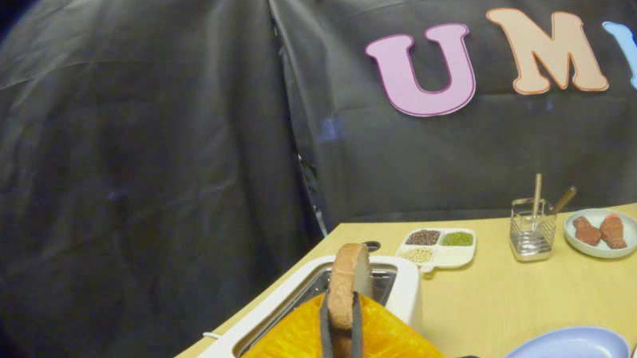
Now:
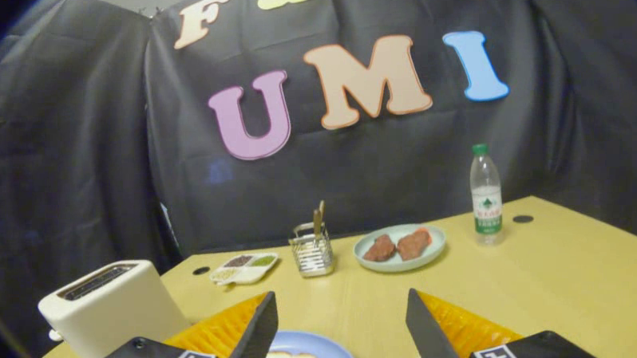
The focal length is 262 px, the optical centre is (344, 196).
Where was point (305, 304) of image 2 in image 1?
[540, 293]
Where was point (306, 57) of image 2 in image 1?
[489, 14]
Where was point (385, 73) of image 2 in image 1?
[568, 47]
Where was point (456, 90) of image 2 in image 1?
[623, 78]
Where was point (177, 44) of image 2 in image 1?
out of view
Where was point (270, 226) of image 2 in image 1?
[441, 195]
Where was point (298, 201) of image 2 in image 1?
[477, 170]
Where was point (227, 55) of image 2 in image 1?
[384, 2]
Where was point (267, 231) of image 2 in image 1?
[435, 201]
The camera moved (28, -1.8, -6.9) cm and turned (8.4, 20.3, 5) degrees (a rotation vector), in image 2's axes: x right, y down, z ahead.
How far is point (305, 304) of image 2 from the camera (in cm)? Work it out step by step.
Match in image 1: (540, 293)
Lens distortion: too large to triangulate
Depth by eye ≈ 42.4 cm
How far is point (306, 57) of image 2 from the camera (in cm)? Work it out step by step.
Match in image 1: (489, 14)
Lens distortion: too large to triangulate
Depth by eye ≈ 77.5 cm
